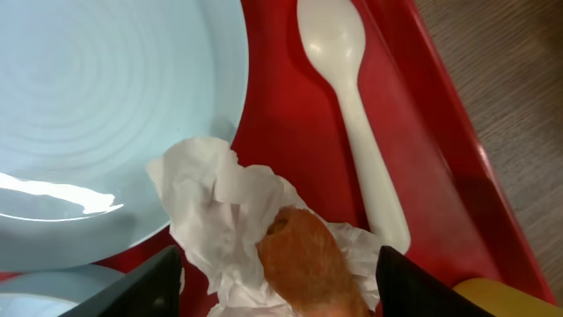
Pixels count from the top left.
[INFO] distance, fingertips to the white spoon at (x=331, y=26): 115mm
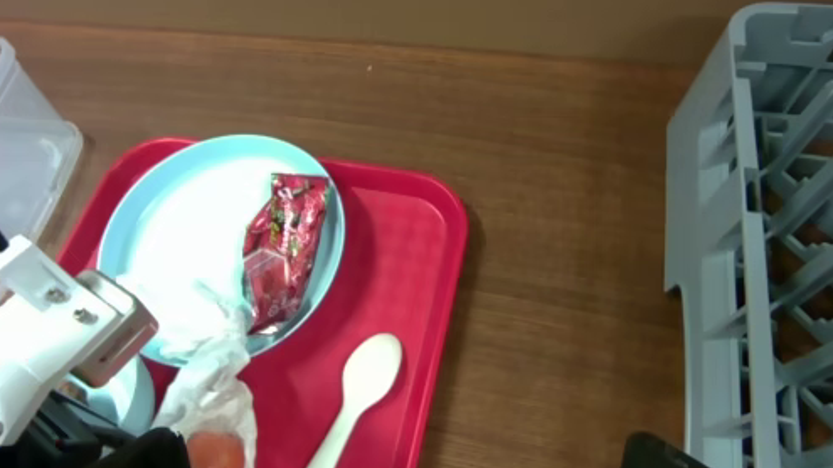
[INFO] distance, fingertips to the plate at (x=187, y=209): 382mm
